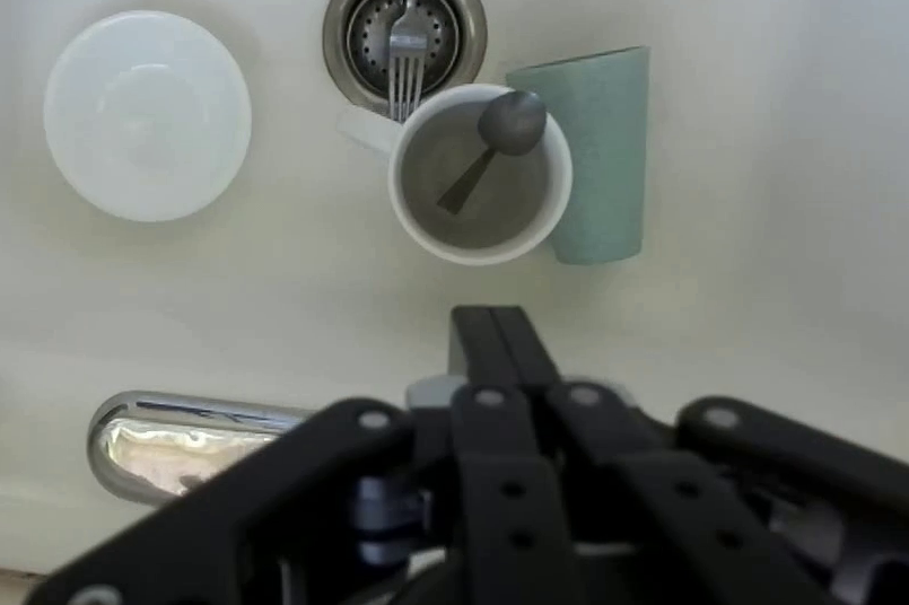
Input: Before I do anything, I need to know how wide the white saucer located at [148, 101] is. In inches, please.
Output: 5.4 inches
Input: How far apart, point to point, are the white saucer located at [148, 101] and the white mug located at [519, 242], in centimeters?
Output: 27.3 centimeters
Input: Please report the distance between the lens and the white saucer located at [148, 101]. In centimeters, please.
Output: 56.2 centimeters
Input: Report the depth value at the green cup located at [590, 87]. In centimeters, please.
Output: 49.4 centimeters
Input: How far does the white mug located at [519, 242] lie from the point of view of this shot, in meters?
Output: 0.451 meters
